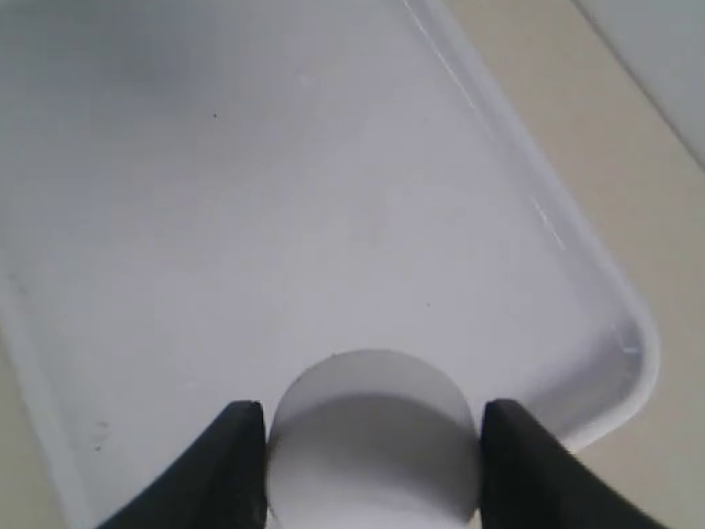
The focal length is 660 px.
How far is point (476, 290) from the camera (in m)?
0.245
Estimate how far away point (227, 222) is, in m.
0.240
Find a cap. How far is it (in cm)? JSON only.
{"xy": [372, 457], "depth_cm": 10.0}
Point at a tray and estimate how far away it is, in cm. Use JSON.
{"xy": [274, 173], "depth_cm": 25.1}
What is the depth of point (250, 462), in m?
0.105
